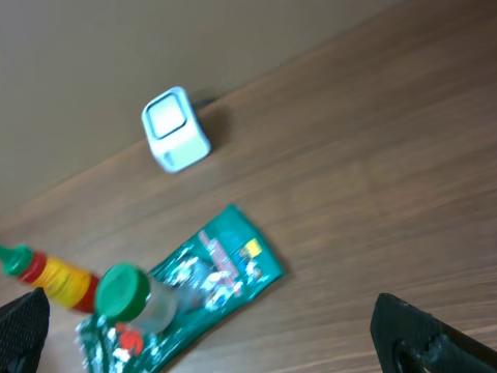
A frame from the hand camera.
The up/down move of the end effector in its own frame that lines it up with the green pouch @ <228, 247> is 0.180 meters down.
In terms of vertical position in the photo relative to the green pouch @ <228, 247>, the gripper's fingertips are further down.
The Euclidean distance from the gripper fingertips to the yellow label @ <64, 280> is 0.419 meters.
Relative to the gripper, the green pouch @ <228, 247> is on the right.
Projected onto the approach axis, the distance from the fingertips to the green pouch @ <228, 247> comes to 0.290 meters.
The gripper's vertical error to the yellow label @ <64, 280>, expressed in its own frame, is 0.233 meters down.
